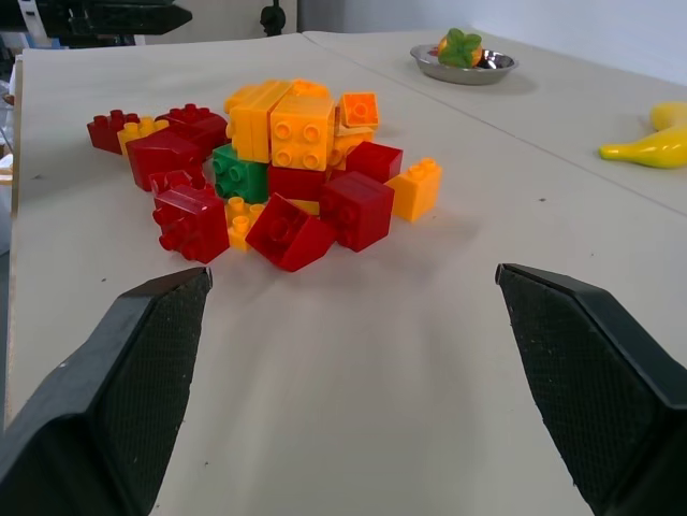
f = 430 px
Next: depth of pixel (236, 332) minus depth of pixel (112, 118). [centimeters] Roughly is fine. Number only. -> -13
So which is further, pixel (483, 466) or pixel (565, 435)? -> pixel (483, 466)
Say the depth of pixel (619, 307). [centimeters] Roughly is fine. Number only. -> 7
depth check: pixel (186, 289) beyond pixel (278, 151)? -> no
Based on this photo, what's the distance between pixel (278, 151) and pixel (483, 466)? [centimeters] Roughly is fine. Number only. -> 18
